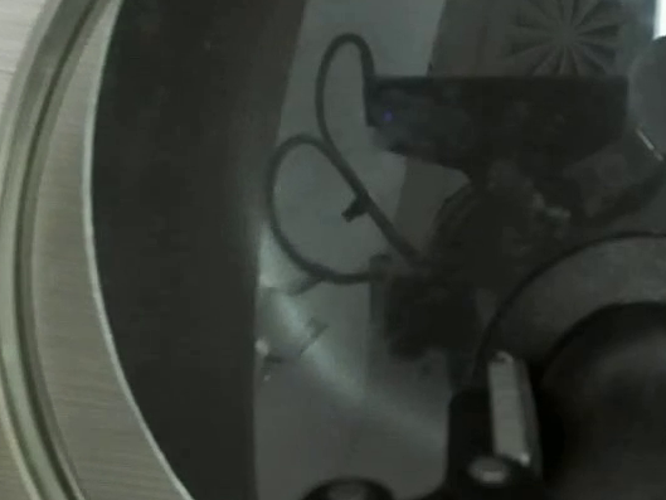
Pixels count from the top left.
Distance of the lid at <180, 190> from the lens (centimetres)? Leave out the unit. 20.3
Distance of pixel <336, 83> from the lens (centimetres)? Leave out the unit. 19.2
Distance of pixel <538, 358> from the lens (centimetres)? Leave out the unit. 16.1
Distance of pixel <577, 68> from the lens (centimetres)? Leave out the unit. 18.4
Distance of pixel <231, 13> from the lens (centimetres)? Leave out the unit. 19.2
